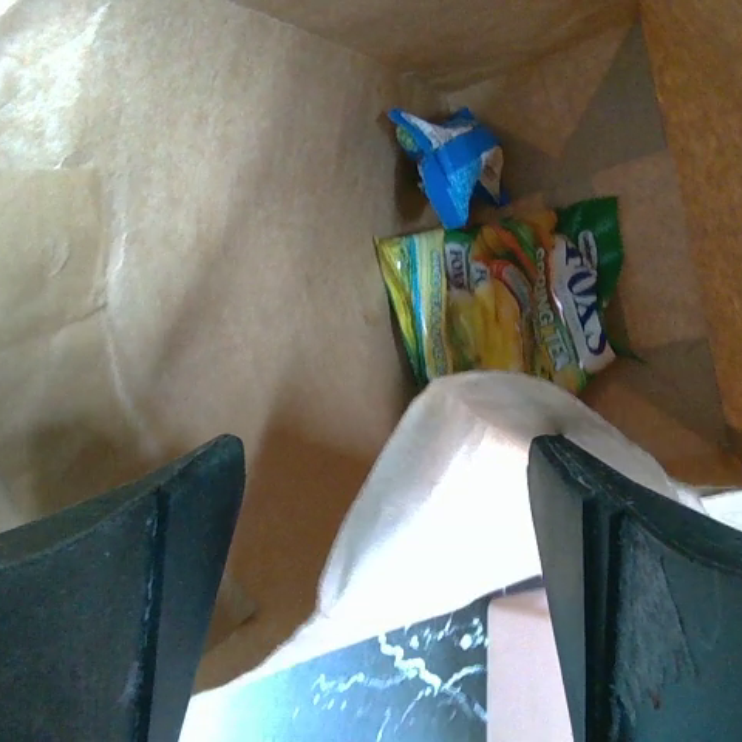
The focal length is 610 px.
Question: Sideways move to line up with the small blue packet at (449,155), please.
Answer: Right by 0.026 metres

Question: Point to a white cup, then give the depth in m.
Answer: Not found

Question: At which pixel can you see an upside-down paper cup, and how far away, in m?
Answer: Upside-down paper cup not found

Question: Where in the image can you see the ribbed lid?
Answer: Ribbed lid not found

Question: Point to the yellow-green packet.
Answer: (513,302)

